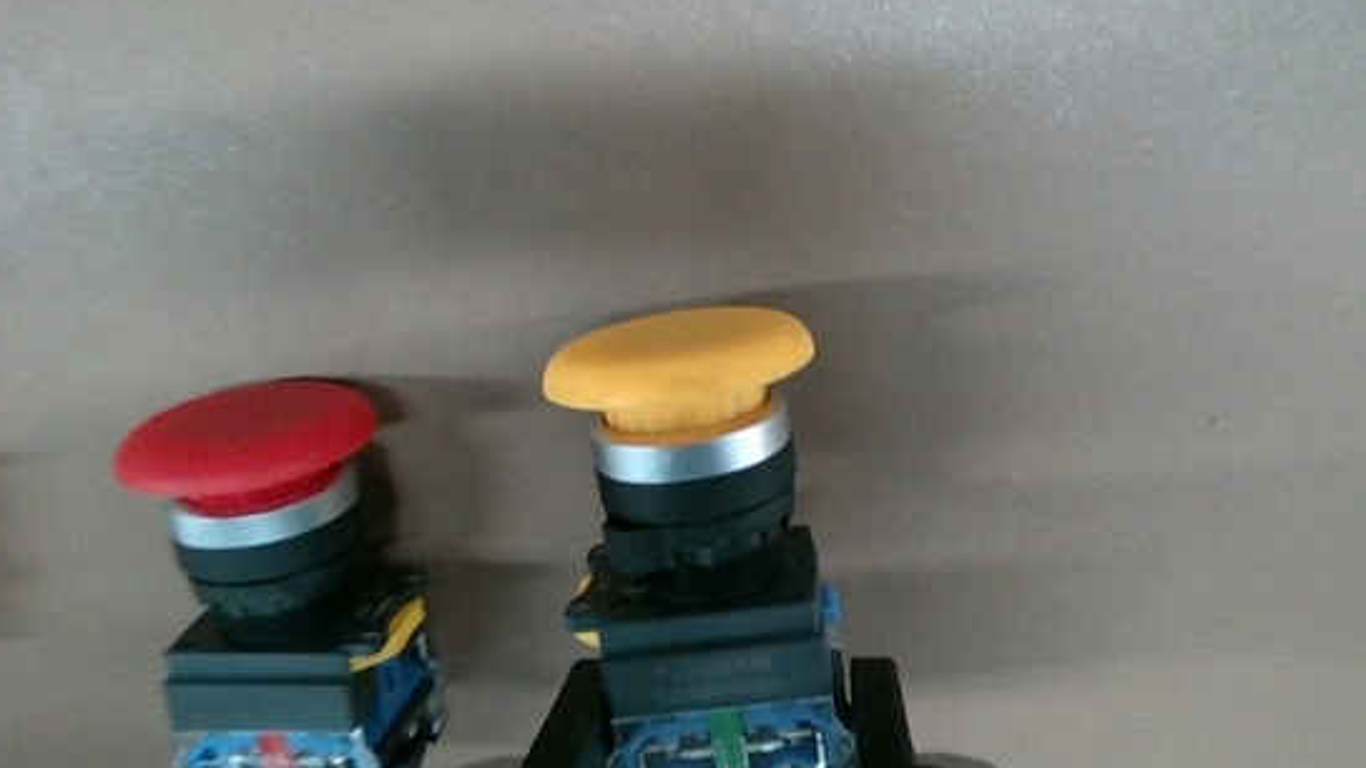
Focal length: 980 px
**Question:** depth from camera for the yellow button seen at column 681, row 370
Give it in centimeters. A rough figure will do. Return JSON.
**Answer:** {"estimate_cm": 14}

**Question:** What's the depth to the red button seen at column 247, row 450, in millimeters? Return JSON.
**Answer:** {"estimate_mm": 156}

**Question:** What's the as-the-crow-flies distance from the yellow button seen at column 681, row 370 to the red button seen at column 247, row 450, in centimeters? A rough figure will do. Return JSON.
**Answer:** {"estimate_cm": 7}

